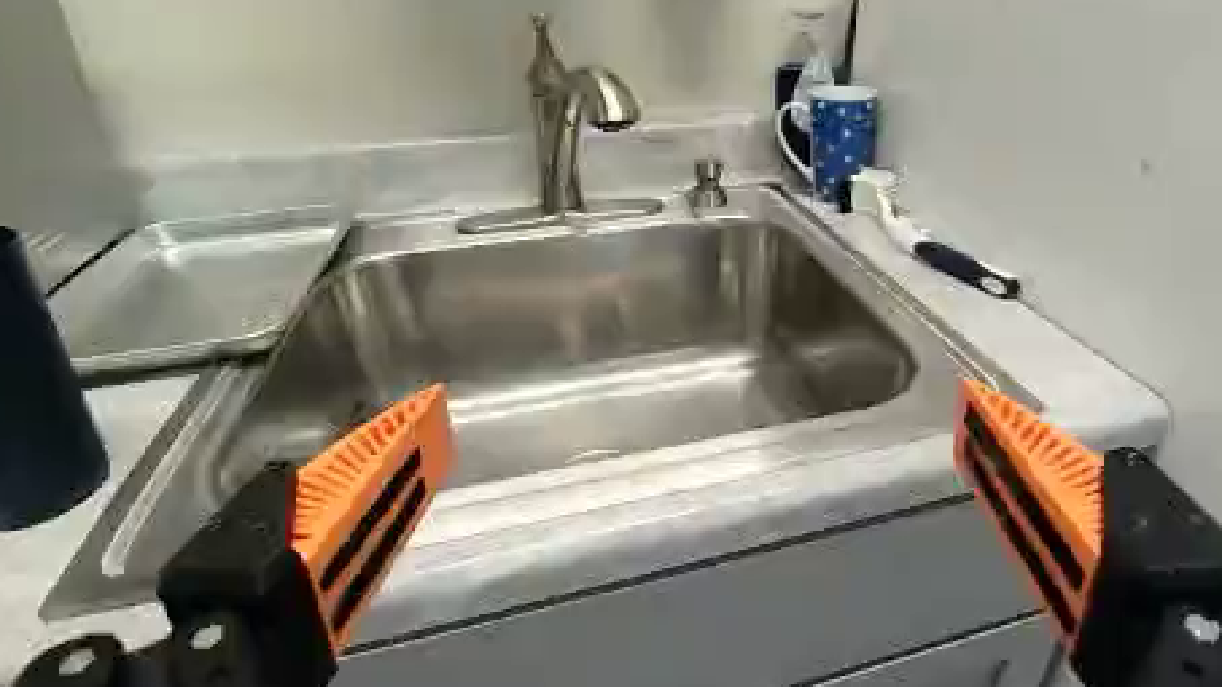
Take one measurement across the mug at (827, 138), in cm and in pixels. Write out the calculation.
True size ~ 14.9 cm
Endpoints: (827, 84), (827, 200)
Apparent size = 200 - 84 = 116 px
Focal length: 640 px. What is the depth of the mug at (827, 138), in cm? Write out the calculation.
Depth = focal length * true size / apparent size = 640 * 14.9 / 116 = 82.2 cm
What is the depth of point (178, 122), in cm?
76.3
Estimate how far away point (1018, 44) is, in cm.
59.2
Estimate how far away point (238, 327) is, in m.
0.576
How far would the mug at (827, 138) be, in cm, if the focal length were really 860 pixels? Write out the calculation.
Depth = focal length * true size / apparent size = 860 * 14.9 / 116 = 110.5 cm
